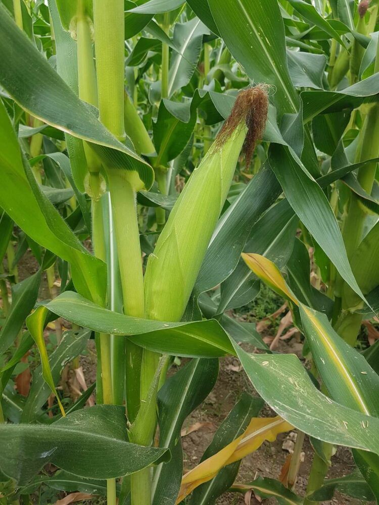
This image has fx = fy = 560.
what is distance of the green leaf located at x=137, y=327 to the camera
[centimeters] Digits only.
49.7
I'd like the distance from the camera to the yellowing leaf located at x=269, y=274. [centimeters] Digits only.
59.0
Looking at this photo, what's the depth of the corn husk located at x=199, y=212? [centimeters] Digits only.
53.2
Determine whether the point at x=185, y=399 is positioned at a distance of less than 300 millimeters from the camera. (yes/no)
no
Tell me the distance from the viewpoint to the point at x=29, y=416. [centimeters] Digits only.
86.1
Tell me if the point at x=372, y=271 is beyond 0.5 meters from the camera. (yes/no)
yes
